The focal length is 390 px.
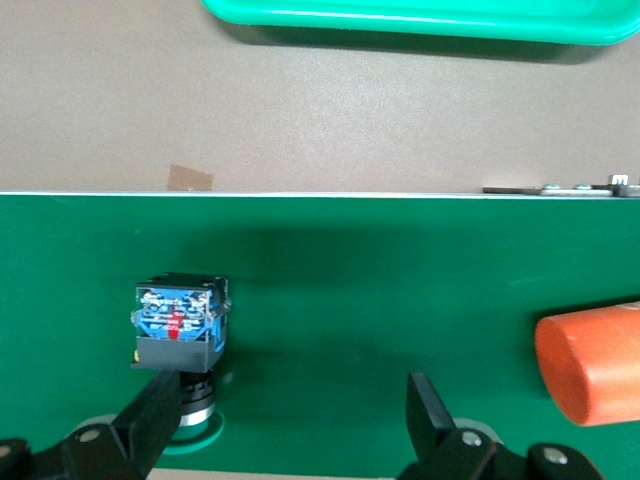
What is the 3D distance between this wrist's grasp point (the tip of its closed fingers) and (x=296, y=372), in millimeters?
33

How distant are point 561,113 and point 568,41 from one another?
43mm

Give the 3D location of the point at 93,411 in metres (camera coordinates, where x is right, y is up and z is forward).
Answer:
(-0.123, -0.091, 0.205)

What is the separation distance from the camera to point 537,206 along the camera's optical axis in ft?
0.584

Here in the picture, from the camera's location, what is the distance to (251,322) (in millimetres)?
194

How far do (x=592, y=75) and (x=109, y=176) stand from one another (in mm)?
310

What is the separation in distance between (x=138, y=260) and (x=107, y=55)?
14.5cm

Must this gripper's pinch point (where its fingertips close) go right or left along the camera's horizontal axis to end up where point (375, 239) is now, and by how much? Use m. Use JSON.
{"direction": "right", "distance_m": 0.036}

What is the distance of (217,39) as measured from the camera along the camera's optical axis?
238 mm

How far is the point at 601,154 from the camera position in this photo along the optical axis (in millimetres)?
237

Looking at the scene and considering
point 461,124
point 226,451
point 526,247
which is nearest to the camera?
point 526,247

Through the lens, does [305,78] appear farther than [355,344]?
Yes

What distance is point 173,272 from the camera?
0.628ft

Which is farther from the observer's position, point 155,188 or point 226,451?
point 155,188

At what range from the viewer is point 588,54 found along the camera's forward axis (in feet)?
0.746

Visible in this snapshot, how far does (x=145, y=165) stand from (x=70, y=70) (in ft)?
0.247

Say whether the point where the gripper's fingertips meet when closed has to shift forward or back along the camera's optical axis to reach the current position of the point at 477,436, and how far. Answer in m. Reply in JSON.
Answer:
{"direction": "back", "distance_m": 0.061}

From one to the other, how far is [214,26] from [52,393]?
0.230 meters

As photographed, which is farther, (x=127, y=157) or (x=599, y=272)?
(x=127, y=157)

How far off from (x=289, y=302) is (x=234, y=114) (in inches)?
5.08

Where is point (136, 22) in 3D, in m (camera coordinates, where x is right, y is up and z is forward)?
(-0.116, 0.137, 0.239)

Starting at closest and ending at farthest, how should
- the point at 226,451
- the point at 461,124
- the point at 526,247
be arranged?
1. the point at 526,247
2. the point at 226,451
3. the point at 461,124

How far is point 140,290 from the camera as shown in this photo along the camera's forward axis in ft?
0.543

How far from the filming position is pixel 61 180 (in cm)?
25.8

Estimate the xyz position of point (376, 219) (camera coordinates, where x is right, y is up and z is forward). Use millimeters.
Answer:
(25, 10, 183)

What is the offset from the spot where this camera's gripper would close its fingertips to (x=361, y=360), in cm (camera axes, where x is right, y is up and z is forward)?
(3.0, 0.0, 3.0)

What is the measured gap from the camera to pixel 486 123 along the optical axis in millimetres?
237
